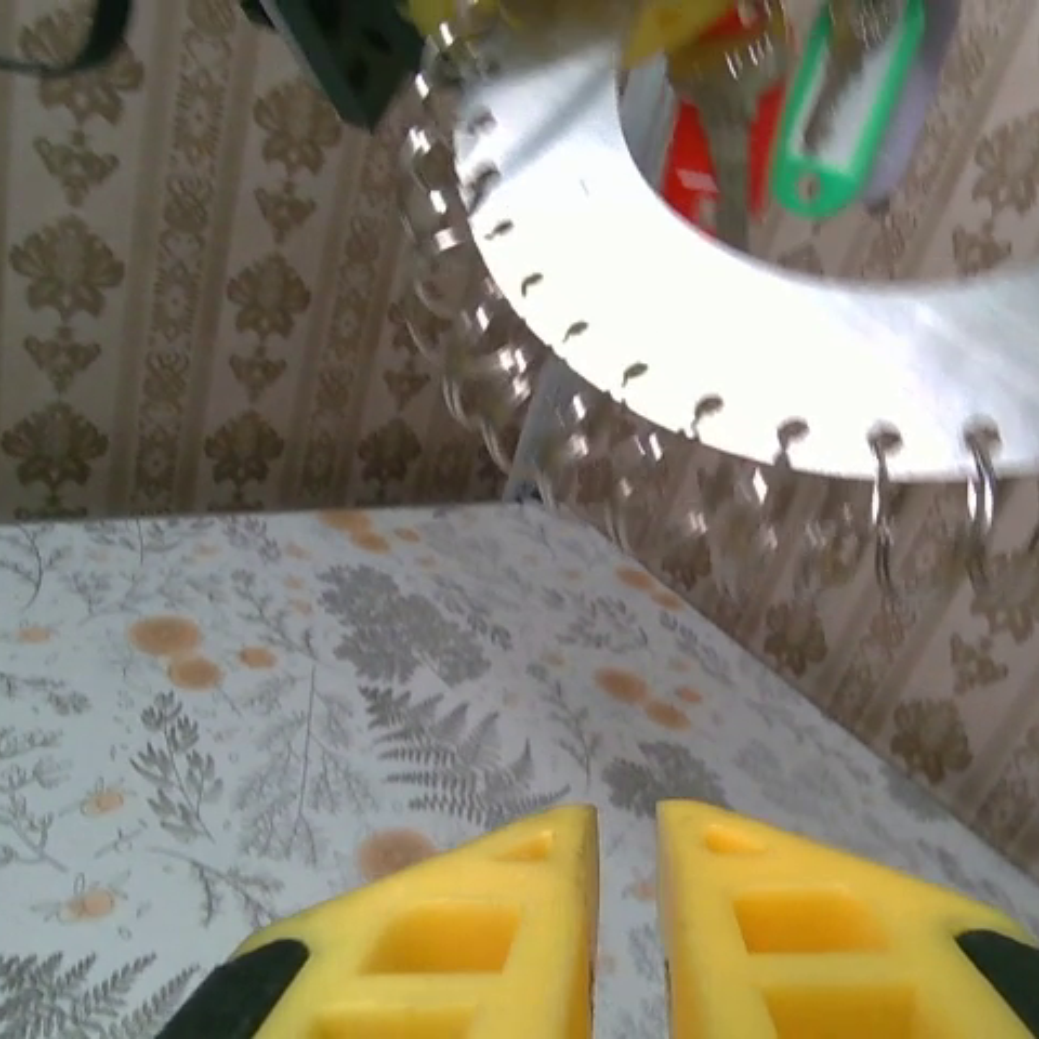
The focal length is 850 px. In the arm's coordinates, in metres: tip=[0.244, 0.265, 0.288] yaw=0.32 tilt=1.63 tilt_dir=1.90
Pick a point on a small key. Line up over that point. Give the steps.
Small key: pixel (856, 42)
Spot straight below the gripper: below the picture
Offset right in the picture ≈ 0.016 m
Offset up in the picture ≈ 0.111 m
Picture right, in the arm's axes = (cos(yaw), sin(yaw)) = (cos(0.32), sin(0.32)) = (0.949, 0.315)
Picture up, in the arm's axes = (-sin(yaw), cos(yaw)) = (-0.315, 0.949)
Move = offset right × picture right + offset up × picture up = 0.016 × (0.949, 0.315) + 0.111 × (-0.315, 0.949) = (-0.020, 0.110) m
Goal = tip + move = (0.244, 0.265) + (-0.020, 0.110) = (0.224, 0.375) m
Distance to move = √((-0.020)² + 0.110²) = 0.112 m
Already lined up (within 0.02 m)? 0.112 ≥ 0.02, so no
